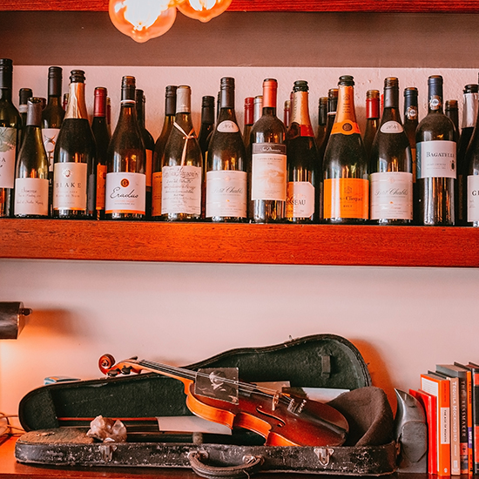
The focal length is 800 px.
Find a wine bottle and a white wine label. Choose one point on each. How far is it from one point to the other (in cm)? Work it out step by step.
Wine bottle: pixel (436, 160), depth ≈ 165.1 cm
White wine label: pixel (268, 172), depth ≈ 163.3 cm
Offset across the image ≈ 34.7 cm
Depth offset = 165.1 - 163.3 = 1.8 cm
Distance = sqrt(offset across the image^2 + depth offset^2) = sqrt(34.7^2 + 1.8^2) = 34.7 cm
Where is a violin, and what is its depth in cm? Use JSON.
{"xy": [250, 407], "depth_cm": 162.0}
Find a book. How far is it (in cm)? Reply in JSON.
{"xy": [460, 412], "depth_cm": 162.3}
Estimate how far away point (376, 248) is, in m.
1.603
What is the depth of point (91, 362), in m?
1.846
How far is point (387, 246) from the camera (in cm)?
160.3
